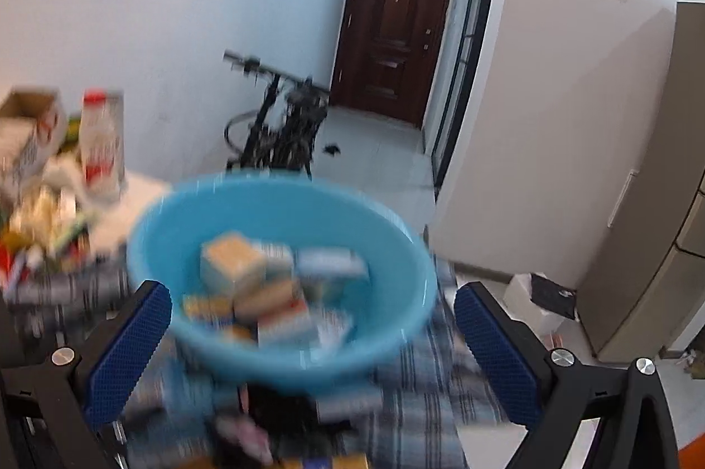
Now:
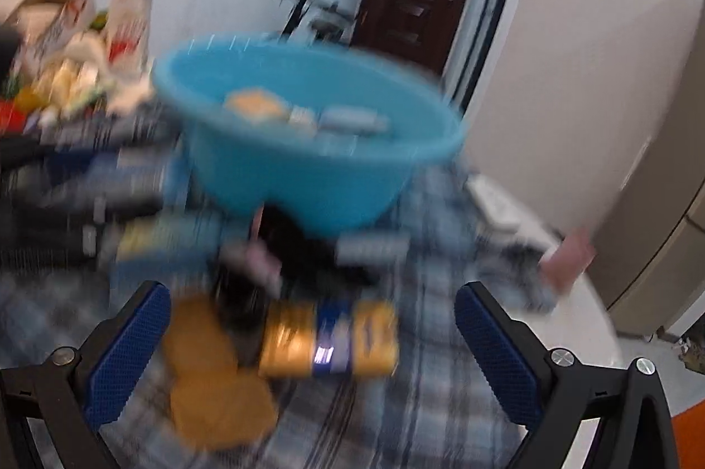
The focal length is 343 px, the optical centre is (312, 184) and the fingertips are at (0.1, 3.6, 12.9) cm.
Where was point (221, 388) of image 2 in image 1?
out of view
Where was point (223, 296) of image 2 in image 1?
[223, 455]
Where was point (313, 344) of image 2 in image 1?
out of view
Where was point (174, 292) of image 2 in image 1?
[182, 456]
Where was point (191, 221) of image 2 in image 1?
[186, 389]
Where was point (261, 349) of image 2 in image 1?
out of view
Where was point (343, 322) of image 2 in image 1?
out of view
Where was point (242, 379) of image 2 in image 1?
out of view
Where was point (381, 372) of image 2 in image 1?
out of view
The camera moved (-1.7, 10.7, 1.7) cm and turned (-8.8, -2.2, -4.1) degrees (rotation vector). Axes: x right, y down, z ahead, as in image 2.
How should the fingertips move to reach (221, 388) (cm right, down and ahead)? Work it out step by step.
Match in image 1: out of view, so can't triangulate
Depth ~ 17.2 cm
Right of the camera ~ -5.4 cm
Down from the camera ~ 12.1 cm
Offset = (right, down, depth) - fingertips = (-5.4, 12.1, 17.2) - (0.1, 3.6, 12.9) = (-5.5, 8.5, 4.3) cm
Between the fingers? no
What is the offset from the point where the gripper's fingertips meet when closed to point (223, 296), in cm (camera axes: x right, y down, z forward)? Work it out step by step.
Match in image 1: (223, 455)
Lens distortion: too large to triangulate
Depth ~ 20.9 cm
Right of the camera ~ -5.8 cm
Down from the camera ~ 7.3 cm
Offset = (right, down, depth) - fingertips = (-5.8, 7.3, 20.9) - (0.1, 3.6, 12.9) = (-5.9, 3.7, 8.0) cm
Between the fingers? no
